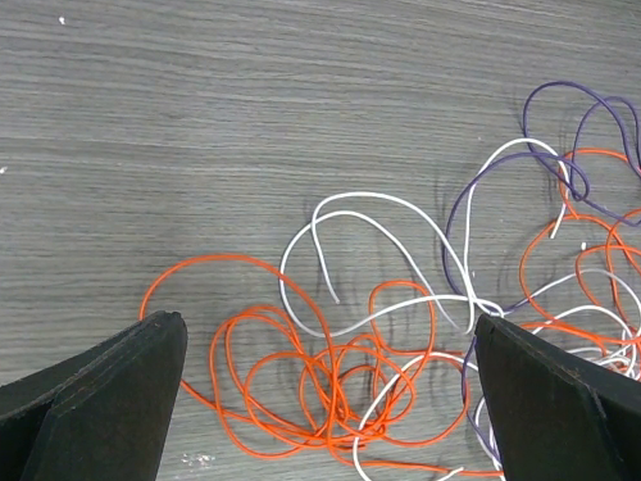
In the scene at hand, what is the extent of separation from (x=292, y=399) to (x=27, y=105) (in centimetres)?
18.2

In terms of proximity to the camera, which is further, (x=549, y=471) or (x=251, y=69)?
(x=251, y=69)

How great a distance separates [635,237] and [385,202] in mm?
175

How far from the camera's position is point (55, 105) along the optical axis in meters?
0.231

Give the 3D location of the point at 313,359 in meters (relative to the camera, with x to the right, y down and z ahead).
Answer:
(-0.003, 0.053, 0.223)

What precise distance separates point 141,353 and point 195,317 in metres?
0.123

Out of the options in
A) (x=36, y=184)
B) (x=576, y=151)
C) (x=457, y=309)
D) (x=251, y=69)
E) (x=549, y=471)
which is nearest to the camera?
(x=549, y=471)

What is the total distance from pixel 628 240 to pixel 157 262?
0.933 ft

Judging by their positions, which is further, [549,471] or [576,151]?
[576,151]

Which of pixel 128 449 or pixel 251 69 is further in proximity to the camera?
pixel 251 69

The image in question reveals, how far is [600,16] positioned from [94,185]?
0.316 meters

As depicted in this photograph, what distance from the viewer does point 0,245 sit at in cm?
22.1

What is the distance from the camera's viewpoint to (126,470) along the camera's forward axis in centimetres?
10.9

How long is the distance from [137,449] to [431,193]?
0.207 m

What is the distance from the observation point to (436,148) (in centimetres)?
28.1

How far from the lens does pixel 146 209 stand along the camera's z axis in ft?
0.782

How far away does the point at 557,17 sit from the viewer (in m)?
0.309

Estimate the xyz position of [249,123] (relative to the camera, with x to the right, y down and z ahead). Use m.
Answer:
(-0.035, -0.057, 0.254)

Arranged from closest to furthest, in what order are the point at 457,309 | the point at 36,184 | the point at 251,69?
the point at 36,184
the point at 251,69
the point at 457,309

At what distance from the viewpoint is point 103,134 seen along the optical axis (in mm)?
236

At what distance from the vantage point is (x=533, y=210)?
0.295m

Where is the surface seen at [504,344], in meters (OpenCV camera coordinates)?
(0.047, 0.026, 0.124)

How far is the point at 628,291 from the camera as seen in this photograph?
308 mm
